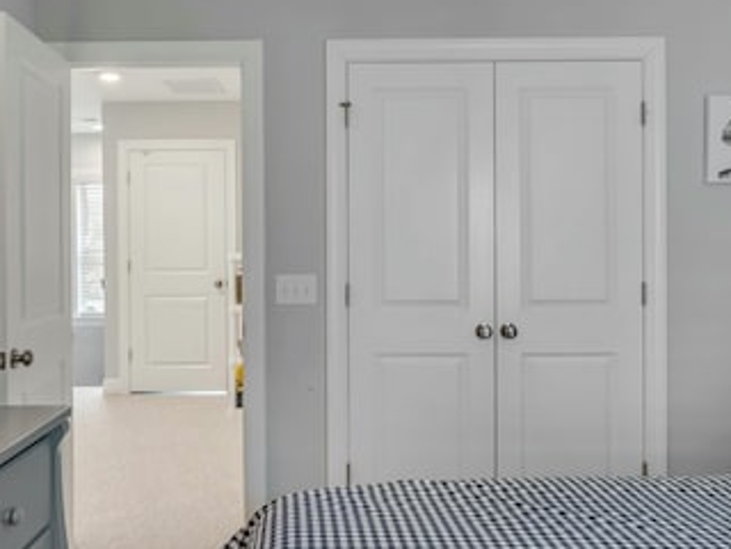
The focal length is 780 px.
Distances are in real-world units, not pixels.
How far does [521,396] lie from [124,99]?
4.25 m

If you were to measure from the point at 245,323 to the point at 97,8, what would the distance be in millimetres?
1407

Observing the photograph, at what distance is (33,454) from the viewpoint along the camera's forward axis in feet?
5.65

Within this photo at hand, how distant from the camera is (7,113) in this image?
2.35 metres

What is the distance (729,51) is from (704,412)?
1.44 m

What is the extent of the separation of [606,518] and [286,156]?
1.89 metres

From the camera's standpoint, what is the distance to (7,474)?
1.59 metres

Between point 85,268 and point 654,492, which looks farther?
point 85,268

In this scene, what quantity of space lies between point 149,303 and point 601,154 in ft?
13.5

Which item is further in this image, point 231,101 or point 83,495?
point 231,101

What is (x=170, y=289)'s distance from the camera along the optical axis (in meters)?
6.21

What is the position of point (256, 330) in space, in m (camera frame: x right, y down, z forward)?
(-0.44, 0.22, 3.11)

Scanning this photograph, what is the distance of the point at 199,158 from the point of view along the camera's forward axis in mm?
6165

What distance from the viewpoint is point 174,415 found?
549 centimetres

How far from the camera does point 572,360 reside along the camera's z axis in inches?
126

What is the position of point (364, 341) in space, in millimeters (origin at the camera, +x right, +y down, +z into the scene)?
(-10, 267, 3170)

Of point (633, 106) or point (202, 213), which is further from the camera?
point (202, 213)

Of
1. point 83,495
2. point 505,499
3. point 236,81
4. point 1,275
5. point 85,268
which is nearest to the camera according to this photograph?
point 505,499

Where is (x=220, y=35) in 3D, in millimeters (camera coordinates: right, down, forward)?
(-587, -963, 3075)

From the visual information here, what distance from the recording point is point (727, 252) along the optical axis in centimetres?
320

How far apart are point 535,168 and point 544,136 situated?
0.44 ft

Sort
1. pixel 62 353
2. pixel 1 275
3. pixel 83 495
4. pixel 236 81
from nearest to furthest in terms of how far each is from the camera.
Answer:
pixel 1 275
pixel 62 353
pixel 83 495
pixel 236 81

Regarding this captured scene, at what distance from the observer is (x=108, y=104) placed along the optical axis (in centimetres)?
610
